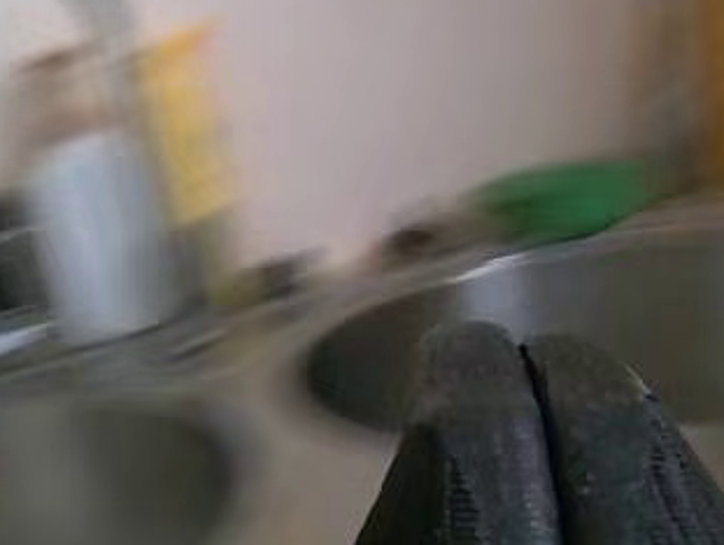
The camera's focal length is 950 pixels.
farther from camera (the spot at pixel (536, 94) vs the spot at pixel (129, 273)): The spot at pixel (536, 94)
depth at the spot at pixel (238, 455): 44.9cm
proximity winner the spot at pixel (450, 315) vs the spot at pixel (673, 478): The spot at pixel (673, 478)
